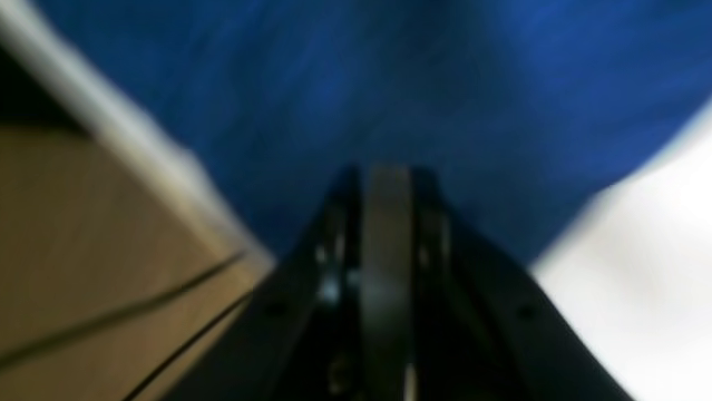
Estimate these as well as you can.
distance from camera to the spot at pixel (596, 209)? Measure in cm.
Depth: 16.4 cm.

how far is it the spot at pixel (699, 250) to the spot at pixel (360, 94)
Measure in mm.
~104 mm

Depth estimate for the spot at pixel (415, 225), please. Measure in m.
Approximately 0.100 m.

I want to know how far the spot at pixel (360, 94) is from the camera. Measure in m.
Around 0.187 m.

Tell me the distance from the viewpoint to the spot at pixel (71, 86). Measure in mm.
It's roughly 231 mm from the lens.

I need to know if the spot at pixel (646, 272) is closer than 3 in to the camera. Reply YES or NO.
NO.

